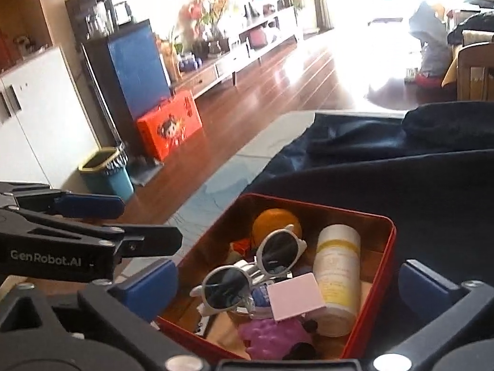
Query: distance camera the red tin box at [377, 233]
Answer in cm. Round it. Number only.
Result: 35
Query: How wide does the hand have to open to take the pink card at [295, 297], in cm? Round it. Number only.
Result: 4
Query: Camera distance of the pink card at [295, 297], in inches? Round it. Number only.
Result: 11
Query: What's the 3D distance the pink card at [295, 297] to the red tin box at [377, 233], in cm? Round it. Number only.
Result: 12
